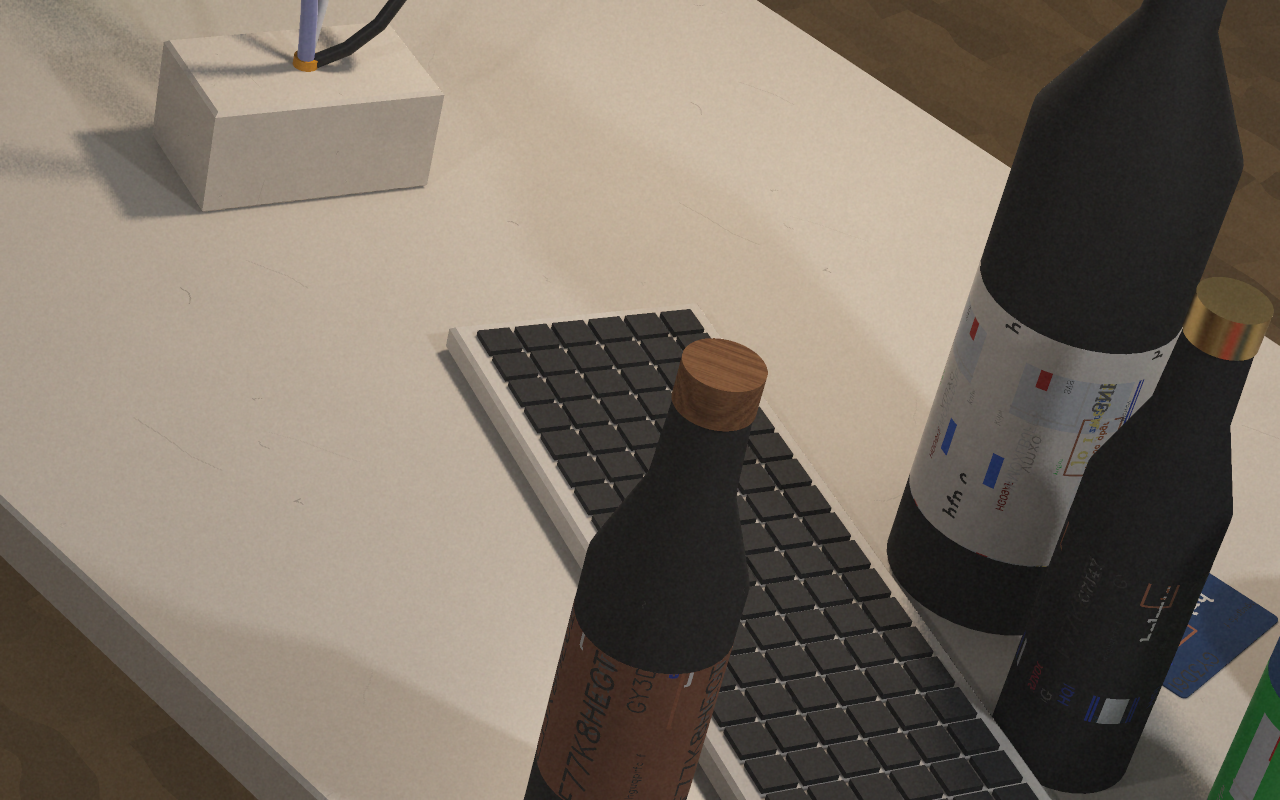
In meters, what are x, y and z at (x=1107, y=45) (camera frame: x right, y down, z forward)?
(0.184, -0.140, 1.166)

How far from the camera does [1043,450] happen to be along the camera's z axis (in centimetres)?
123.3

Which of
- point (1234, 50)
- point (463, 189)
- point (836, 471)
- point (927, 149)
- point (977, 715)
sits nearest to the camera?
point (977, 715)

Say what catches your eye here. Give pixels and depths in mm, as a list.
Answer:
- bottle [1134,556]: 1147 mm

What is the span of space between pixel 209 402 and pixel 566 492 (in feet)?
0.539

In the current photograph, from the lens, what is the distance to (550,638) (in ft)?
4.039

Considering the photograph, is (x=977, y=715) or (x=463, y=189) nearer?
(x=977, y=715)

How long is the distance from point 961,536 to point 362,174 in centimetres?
37.2

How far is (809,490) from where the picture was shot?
132.0 centimetres

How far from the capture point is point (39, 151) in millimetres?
1437

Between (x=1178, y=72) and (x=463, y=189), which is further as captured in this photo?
(x=463, y=189)

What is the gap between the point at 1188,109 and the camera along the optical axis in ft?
3.783

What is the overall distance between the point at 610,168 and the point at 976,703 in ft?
1.367

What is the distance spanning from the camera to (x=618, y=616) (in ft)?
3.426

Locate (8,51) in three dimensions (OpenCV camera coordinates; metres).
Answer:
(-0.320, -0.177, 1.502)

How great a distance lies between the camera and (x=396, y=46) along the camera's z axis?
147.2cm

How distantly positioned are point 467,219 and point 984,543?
0.342m

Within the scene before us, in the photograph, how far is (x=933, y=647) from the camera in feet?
4.118
